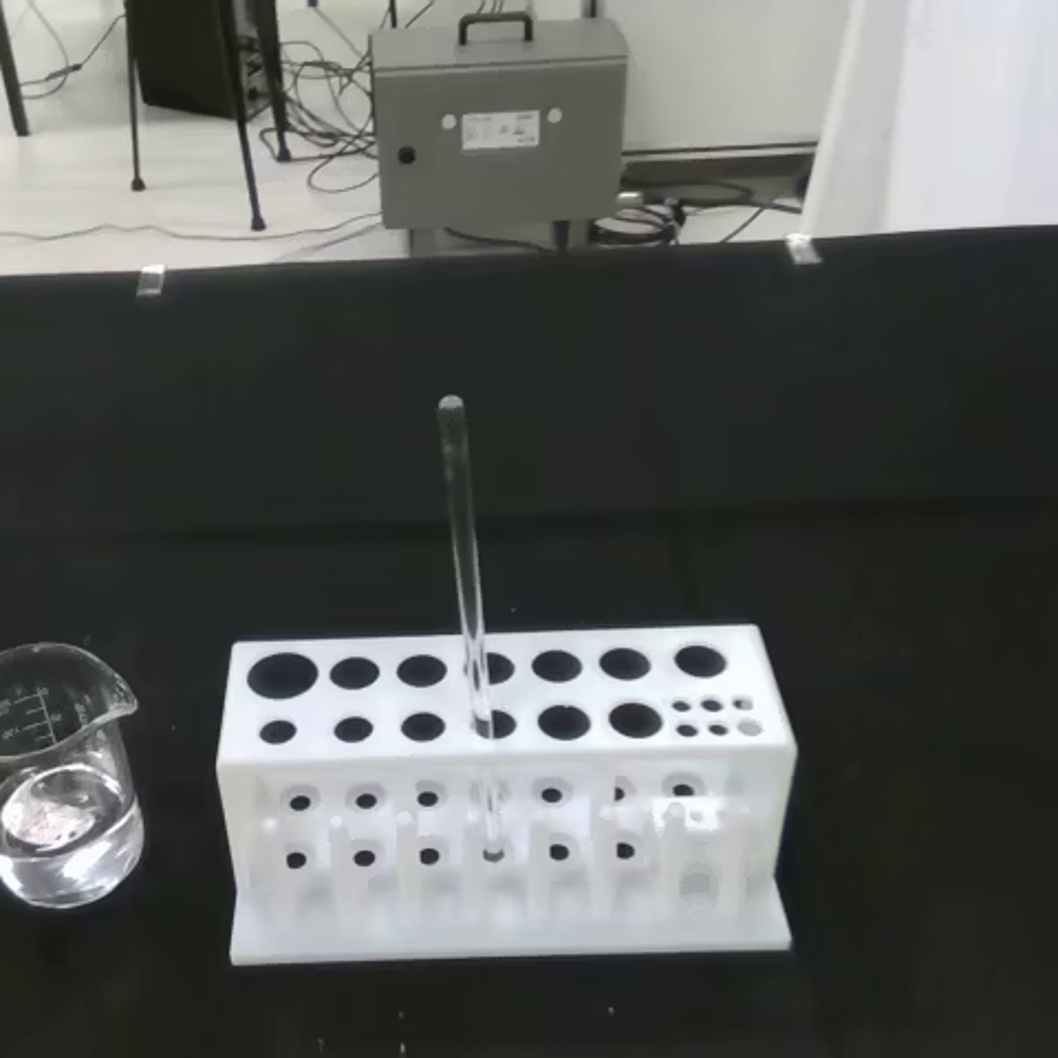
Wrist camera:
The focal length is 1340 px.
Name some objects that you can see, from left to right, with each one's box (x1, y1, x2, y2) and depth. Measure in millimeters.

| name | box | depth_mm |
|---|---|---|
| white test tube rack | [218, 626, 796, 963] | 540 |
| black cable | [260, 40, 377, 194] | 3095 |
| gray metal box | [373, 13, 628, 229] | 2375 |
| glass stirring rod | [439, 397, 505, 862] | 448 |
| black cable | [591, 201, 685, 247] | 2681 |
| black cable | [624, 179, 800, 214] | 2759 |

